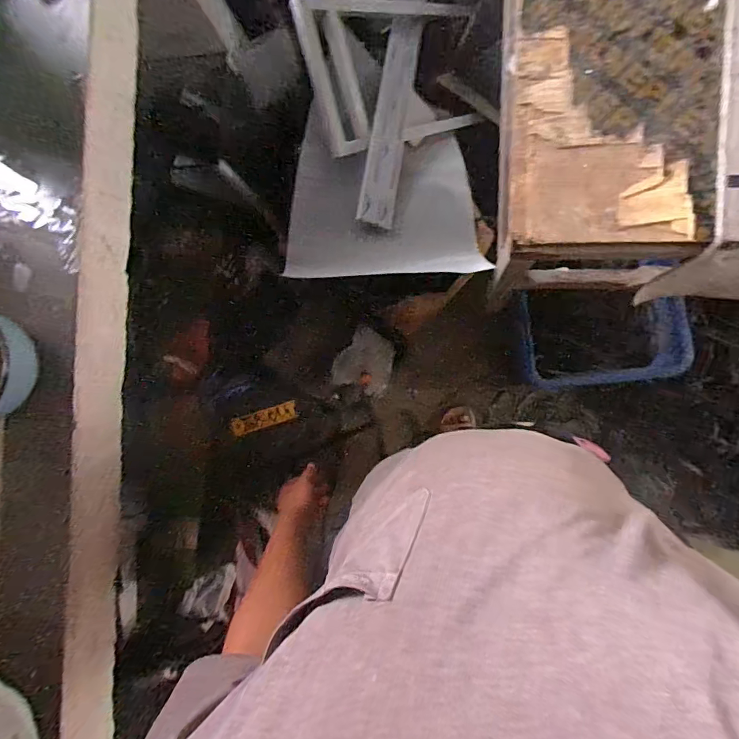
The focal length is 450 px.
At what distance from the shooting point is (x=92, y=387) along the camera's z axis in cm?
62.8

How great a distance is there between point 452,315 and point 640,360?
478 mm

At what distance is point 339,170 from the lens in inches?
39.88

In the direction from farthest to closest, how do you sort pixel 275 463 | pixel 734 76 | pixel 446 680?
pixel 275 463
pixel 734 76
pixel 446 680

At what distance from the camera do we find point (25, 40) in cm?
75.4

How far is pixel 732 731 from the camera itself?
6.39 inches

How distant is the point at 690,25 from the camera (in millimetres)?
525

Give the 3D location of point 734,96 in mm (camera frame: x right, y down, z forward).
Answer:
(417, -312, 514)

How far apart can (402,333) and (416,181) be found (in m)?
0.397

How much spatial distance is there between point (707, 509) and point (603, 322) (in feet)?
1.852

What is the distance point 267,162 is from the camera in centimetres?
113.9

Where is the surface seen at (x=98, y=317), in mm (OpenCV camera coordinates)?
(-377, -73, 616)

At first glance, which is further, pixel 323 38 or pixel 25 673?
pixel 323 38

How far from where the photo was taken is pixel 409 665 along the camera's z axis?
0.210 m

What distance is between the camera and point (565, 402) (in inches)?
49.47

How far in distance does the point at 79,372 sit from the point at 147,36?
59.0cm

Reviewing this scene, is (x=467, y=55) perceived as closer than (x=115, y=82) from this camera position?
No

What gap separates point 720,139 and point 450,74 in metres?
0.843

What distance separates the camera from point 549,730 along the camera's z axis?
17.5cm

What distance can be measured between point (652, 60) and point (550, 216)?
212mm

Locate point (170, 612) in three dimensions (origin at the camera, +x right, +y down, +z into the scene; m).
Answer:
(-0.469, 0.572, 1.056)

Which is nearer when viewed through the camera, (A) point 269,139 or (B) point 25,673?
(B) point 25,673

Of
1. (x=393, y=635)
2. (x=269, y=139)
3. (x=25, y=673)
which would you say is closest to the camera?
(x=393, y=635)
